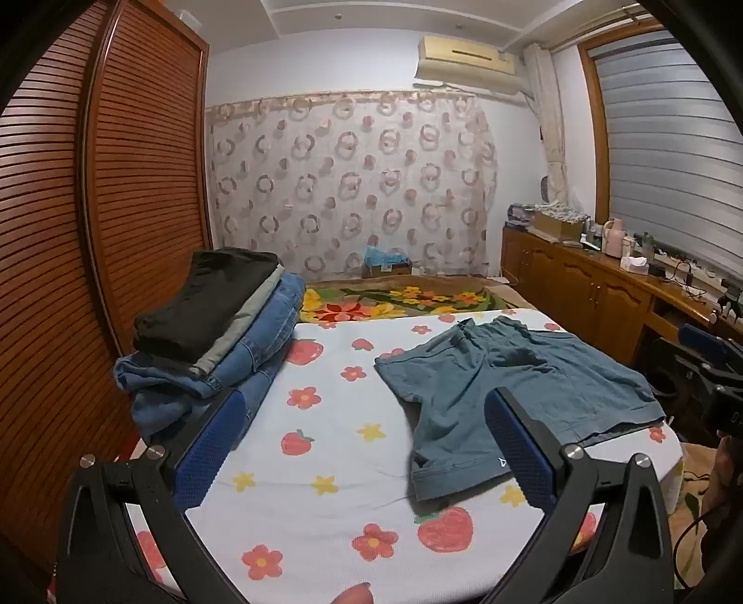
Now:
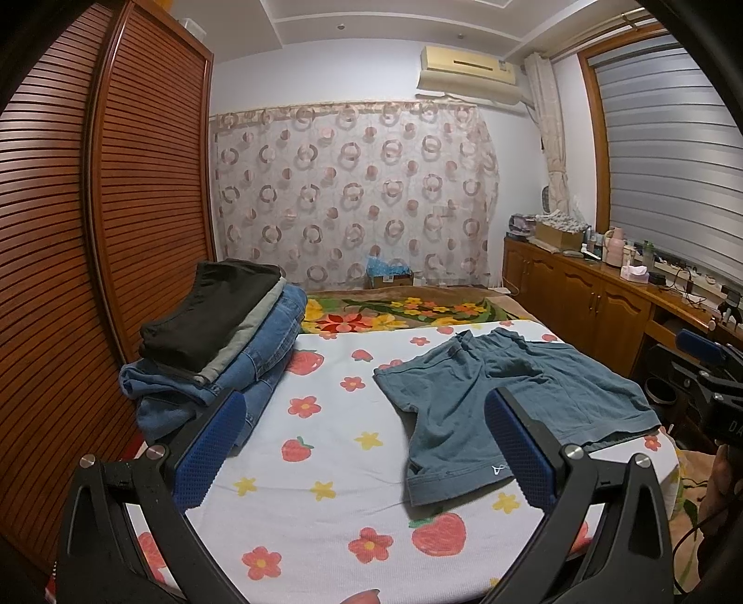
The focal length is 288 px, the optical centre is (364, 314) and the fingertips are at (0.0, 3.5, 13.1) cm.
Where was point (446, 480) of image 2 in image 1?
[451, 473]
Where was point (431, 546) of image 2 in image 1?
[438, 542]
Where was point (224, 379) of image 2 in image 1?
[220, 370]
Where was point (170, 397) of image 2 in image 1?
[165, 389]
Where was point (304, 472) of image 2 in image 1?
[305, 466]
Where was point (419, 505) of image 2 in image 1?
[424, 499]
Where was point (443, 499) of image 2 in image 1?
[449, 493]
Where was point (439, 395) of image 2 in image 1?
[443, 385]
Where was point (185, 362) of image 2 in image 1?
[181, 353]
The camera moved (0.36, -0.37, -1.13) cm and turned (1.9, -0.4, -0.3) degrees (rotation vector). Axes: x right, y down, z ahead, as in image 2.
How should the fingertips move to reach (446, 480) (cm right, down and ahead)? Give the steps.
Match in image 1: (451, 473)
Lens distortion: too large to triangulate
Depth by eye ≈ 22.7 cm
Right of the camera ≈ 7.6 cm
Down from the camera ≈ 15.4 cm
From the fingertips = (right, down, depth) - fingertips = (7.6, 15.4, 22.7) - (0.0, 3.5, 13.1) = (7.6, 11.9, 9.6) cm
Between the fingers? no
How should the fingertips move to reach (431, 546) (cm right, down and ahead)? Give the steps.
Match in image 1: (438, 542)
Lens distortion: too large to triangulate
Depth by eye ≈ 17.6 cm
Right of the camera ≈ 5.6 cm
Down from the camera ≈ 19.2 cm
From the fingertips = (right, down, depth) - fingertips = (5.6, 19.2, 17.6) - (0.0, 3.5, 13.1) = (5.6, 15.7, 4.5) cm
Between the fingers? no
